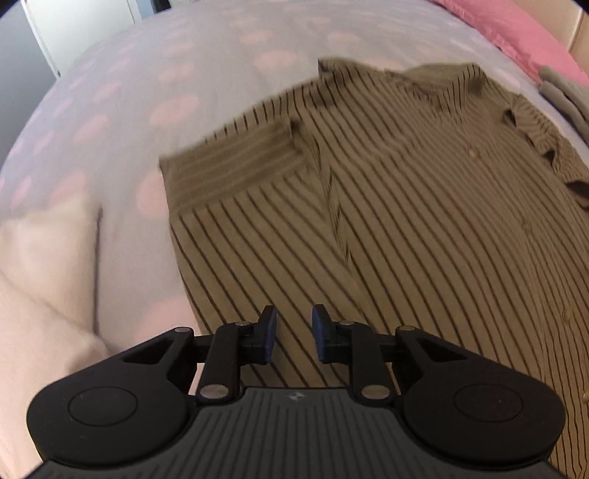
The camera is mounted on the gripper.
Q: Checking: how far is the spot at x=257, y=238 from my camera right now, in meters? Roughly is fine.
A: About 0.19m.
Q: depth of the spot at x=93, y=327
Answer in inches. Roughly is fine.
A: About 7in.
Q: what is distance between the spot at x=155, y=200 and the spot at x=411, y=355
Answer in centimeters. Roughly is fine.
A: About 24cm.
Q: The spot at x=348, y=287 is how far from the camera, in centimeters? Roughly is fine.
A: About 17cm.
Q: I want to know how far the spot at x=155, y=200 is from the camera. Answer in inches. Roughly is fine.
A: About 9in.
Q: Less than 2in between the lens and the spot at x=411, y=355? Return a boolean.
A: False
